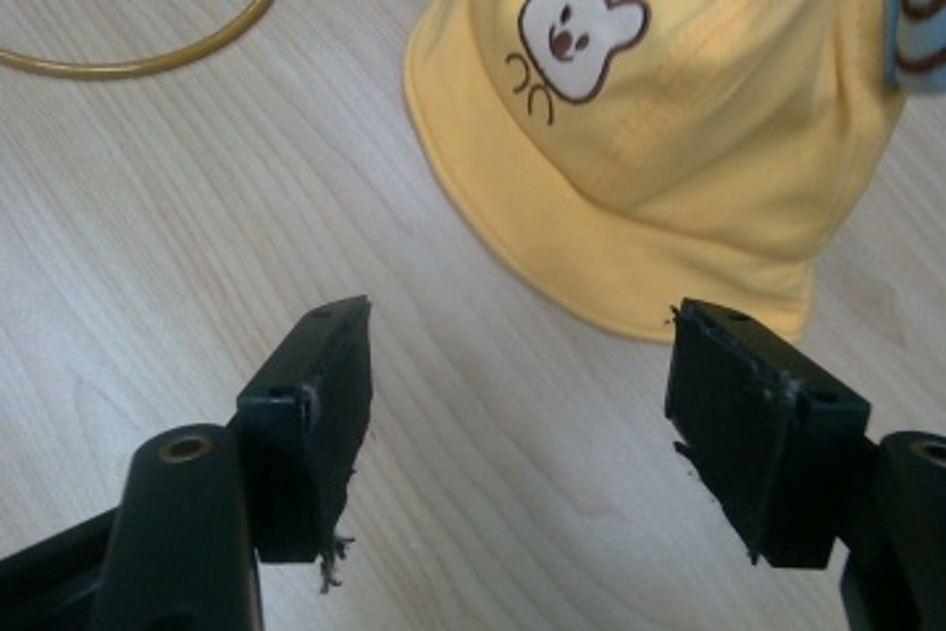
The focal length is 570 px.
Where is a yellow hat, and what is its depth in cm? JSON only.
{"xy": [653, 132], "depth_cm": 17.8}
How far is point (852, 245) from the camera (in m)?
0.270
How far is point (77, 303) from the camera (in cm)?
20.3
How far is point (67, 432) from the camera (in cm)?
19.1
